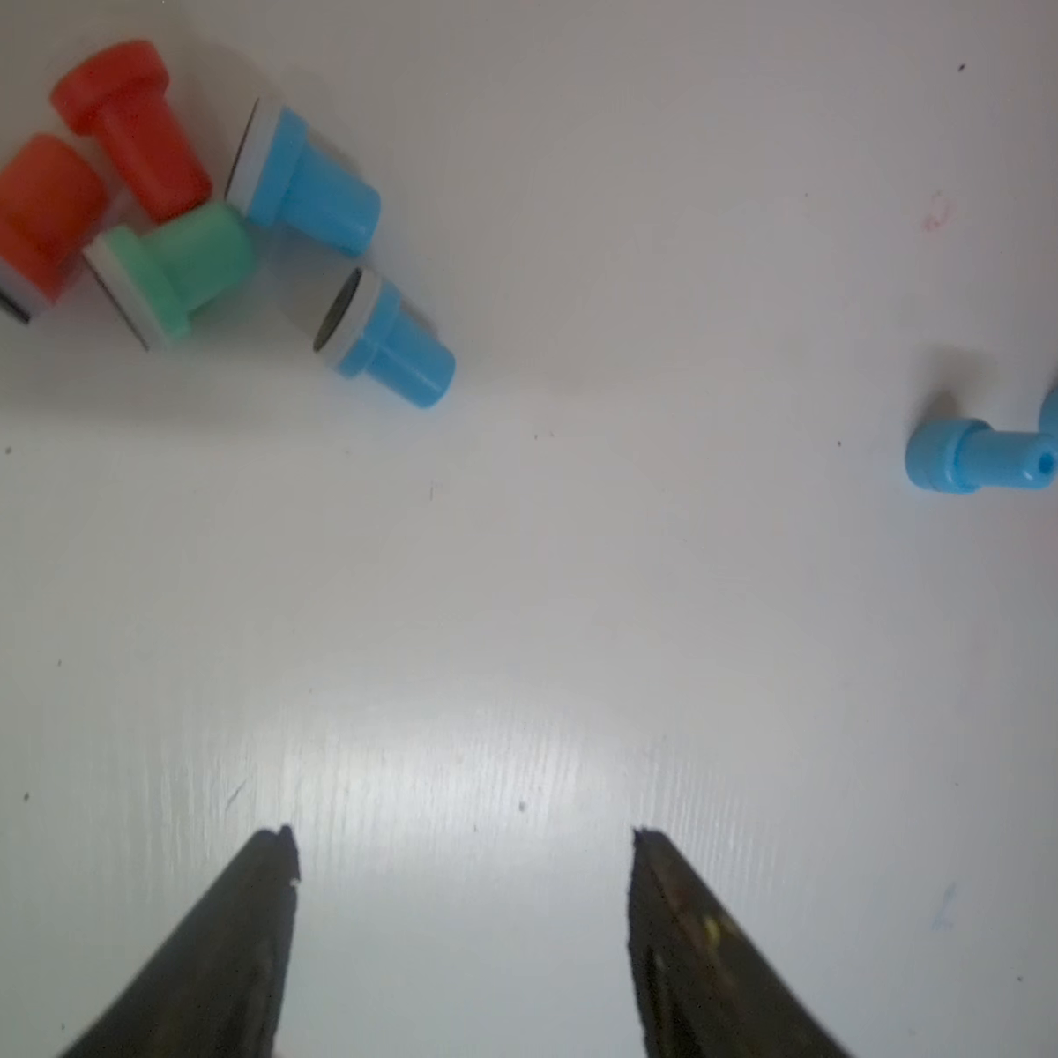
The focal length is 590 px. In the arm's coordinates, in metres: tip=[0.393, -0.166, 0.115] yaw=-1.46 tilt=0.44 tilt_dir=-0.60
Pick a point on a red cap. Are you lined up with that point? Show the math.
Red cap: pixel (108, 97)
Where the gripper would land: (371, 656)
Error right in the picture: about -0.059 m
Error up in the picture: about 0.134 m
Picture right, in the arm's axes = (cos(yaw), sin(yaw)) = (cos(-1.46), sin(-1.46)) = (0.111, -0.994)
Picture up, in the arm's axes = (-sin(yaw), cos(yaw)) = (0.994, 0.111)
Move = error right * picture right + error up * picture up = -0.059 * (0.111, -0.994) + 0.134 * (0.994, 0.111) = (0.127, 0.074) m
Target = tip + move = (0.393, -0.166) + (0.127, 0.074) = (0.520, -0.092) m
Distance to move = sqrt(0.127^2 + 0.074^2) = 0.147 m
Lined up (within 0.02 m)? 0.147 >= 0.02, so no
